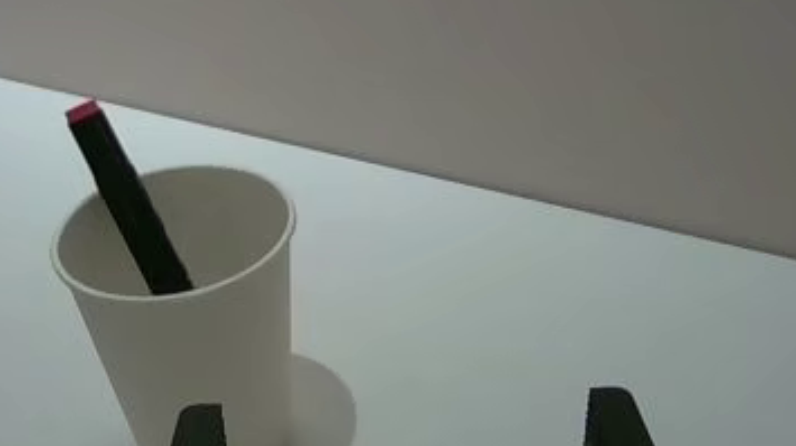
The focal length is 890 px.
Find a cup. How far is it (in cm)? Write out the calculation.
Pixel: (216, 341)
Opposite edges: (86, 323), (290, 328)
Span in pixels = √((290 - 86)² + (328 - 323)²) = 204 px
True span ≈ 7.5 cm
Depth = focal length · true span / span in pixels = 890 · 7.5 / 204 = 32.7 cm
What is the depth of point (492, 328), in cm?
44.3
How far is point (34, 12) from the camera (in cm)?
65.6
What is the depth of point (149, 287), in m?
0.362
